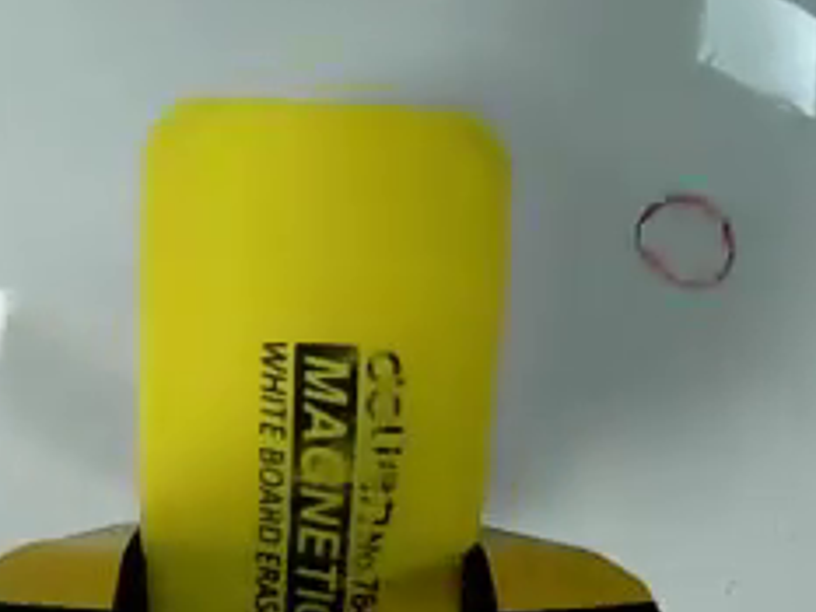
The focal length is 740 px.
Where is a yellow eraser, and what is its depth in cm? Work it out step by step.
Pixel: (323, 239)
Edge pixels: (141, 444), (485, 444)
Size in pixels = 485 - 141 = 344 px
Actual size ≈ 4.6 cm
Depth = focal length · actual size / size in pixels = 740 · 4.6 / 344 = 9.9 cm
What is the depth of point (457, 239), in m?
0.10
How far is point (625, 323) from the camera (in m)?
0.19
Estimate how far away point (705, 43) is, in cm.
19.1
